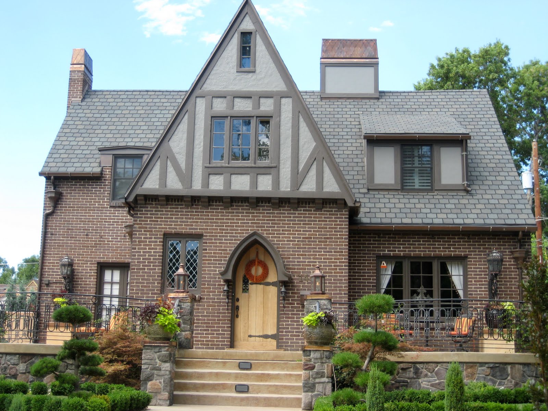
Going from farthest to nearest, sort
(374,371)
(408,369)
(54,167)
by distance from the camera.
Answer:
1. (54,167)
2. (408,369)
3. (374,371)

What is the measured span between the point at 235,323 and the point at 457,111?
32.8ft

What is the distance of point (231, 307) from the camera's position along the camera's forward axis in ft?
52.4

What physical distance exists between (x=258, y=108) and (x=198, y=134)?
1648 mm

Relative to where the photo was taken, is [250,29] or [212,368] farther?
[250,29]

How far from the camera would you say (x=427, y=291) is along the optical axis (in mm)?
17109

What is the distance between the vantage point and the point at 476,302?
16.6 m

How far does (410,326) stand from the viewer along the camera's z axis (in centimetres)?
1559

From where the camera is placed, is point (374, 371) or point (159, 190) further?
point (159, 190)

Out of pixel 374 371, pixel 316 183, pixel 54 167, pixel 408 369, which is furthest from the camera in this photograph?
pixel 54 167

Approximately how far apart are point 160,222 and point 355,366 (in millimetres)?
6631

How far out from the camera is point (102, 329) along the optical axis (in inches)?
556

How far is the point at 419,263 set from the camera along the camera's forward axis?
17375mm

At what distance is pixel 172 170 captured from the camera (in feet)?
53.3

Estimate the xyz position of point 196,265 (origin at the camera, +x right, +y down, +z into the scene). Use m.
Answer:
(-1.91, 1.48, 16.17)

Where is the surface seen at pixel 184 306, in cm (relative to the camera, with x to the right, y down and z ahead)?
(-189, 213, 1391)

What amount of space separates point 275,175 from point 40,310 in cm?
674

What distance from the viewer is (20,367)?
13.2 meters

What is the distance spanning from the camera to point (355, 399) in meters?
11.1

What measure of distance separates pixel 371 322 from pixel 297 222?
351 centimetres

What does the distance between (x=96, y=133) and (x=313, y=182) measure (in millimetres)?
7954

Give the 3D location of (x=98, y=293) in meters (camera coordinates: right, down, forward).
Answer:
(-4.99, 2.50, 18.69)

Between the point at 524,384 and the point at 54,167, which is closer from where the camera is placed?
the point at 524,384
